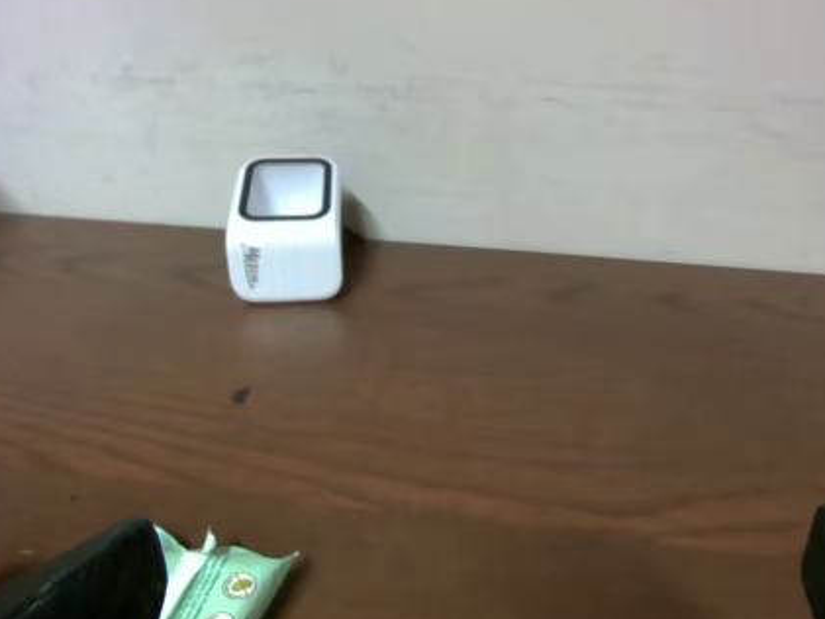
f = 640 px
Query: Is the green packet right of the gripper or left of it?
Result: left
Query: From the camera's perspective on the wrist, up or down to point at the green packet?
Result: down
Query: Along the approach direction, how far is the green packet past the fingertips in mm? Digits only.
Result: 116
